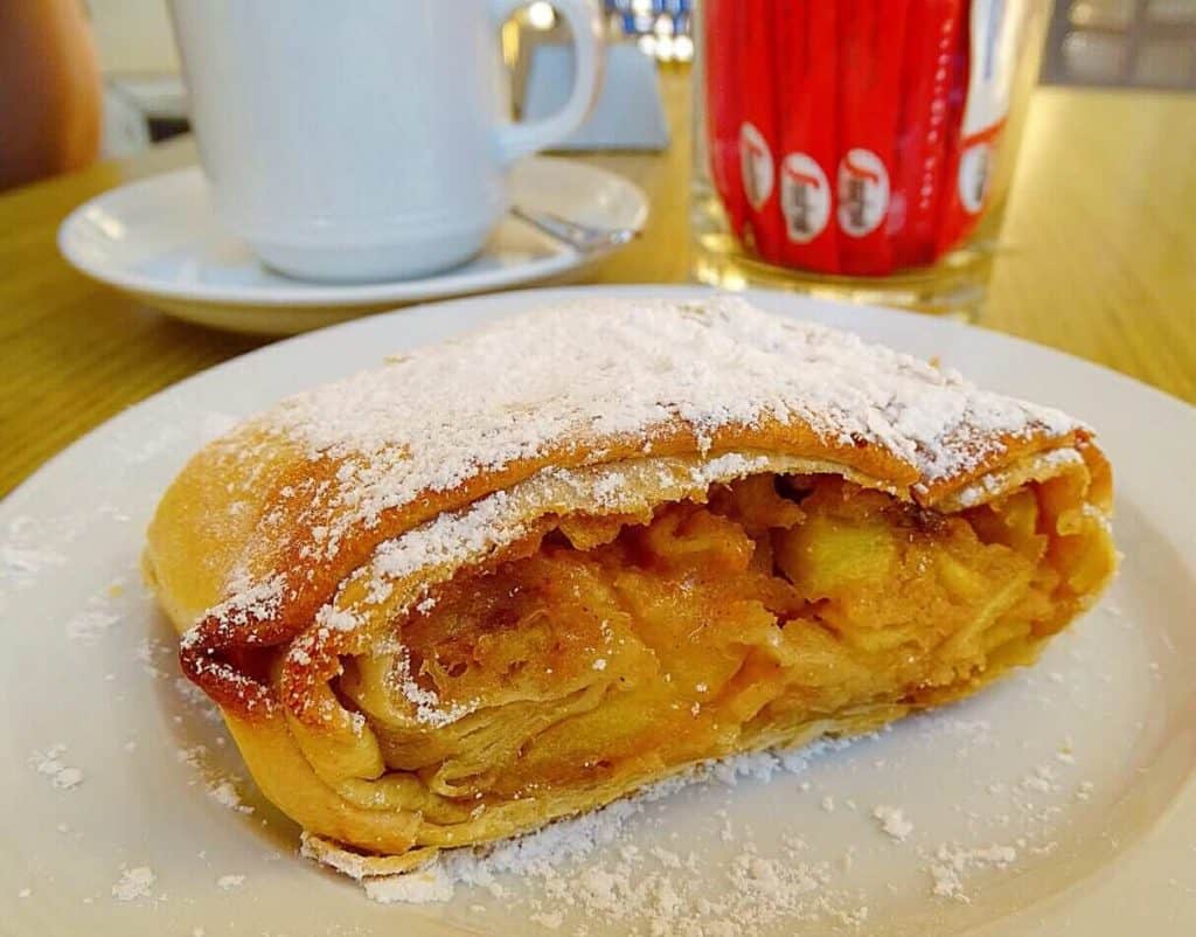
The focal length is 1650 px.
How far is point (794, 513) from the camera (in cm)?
24.1
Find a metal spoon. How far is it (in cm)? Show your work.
Position in the image: (576, 231)
Endpoints: (510, 213), (634, 238)
Size in the image = √((634 − 510)² + (238 − 213)²) = 126 px
Actual size ≈ 3.0 cm
Depth = focal length × actual size / size in the image = 1650 × 3.0 / 126 = 39.3 cm
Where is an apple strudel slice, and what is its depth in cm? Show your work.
Position in the image: (611, 561)
Endpoints: (181, 626), (1106, 483)
Size in the image = √((1106 − 181)² + (626 − 483)²) = 936 px
Actual size ≈ 13.2 cm
Depth = focal length × actual size / size in the image = 1650 × 13.2 / 936 = 23.3 cm
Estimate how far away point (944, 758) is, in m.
0.24
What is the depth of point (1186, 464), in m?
0.27
